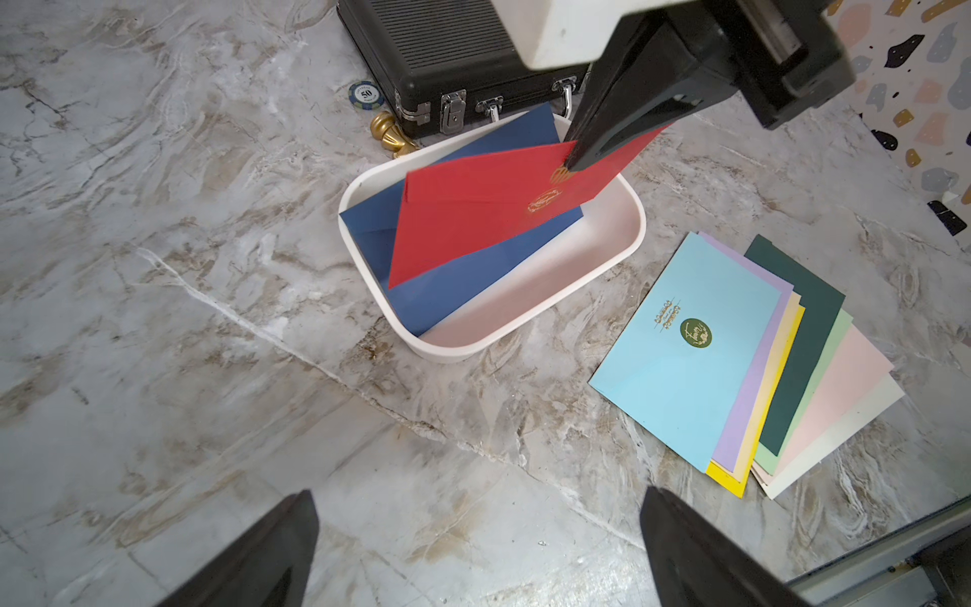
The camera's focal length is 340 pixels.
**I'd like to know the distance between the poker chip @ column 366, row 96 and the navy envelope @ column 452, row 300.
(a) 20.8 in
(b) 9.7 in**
(b)

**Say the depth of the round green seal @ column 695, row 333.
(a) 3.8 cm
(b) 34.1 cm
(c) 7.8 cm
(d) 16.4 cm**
(b)

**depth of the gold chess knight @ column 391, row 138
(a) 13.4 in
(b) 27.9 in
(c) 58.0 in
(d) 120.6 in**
(a)

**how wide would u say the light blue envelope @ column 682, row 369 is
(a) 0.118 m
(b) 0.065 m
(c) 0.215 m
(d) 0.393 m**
(a)

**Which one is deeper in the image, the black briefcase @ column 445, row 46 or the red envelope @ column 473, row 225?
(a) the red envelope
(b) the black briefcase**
(b)

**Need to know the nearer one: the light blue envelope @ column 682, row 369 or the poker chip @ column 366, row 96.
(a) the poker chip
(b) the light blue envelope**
(b)

